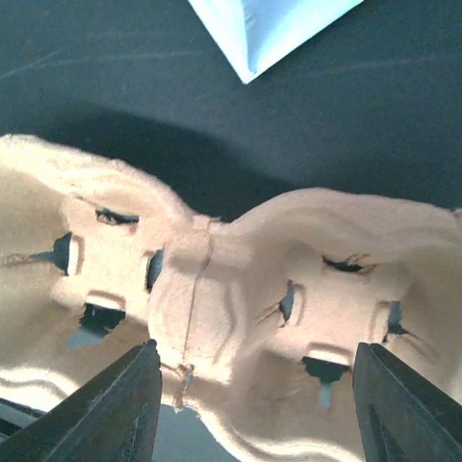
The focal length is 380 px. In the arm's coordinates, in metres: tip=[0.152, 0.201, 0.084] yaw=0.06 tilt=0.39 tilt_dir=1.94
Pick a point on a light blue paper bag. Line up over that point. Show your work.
Light blue paper bag: at (255, 33)
Where the gripper would land: (273, 305)
Error right in the image ≈ -0.006 m
Error up in the image ≈ 0.103 m
Image right, in the arm's axes = (cos(yaw), sin(yaw)) = (cos(0.06), sin(0.06)) = (0.998, 0.060)
Image up, in the arm's axes = (-sin(yaw), cos(yaw)) = (-0.060, 0.998)
Move = error right * image right + error up * image up = -0.006 * (0.998, 0.060) + 0.103 * (-0.060, 0.998) = (-0.012, 0.102) m
Goal = tip + move = (0.152, 0.201) + (-0.012, 0.102) = (0.140, 0.303) m
Distance to move = sqrt((-0.012)^2 + 0.102^2) = 0.103 m
Lined up before the move (within 0.02 m)? 0.103 >= 0.02, so no
